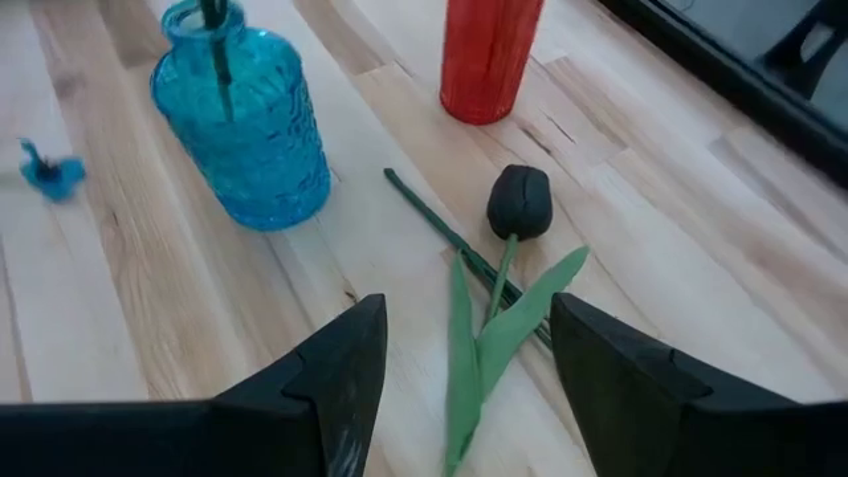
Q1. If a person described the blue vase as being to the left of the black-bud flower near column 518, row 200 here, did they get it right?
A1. Yes.

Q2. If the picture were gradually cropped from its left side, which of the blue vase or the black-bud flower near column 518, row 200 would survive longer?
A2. The black-bud flower.

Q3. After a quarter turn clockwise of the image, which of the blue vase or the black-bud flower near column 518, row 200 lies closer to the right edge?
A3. The blue vase.

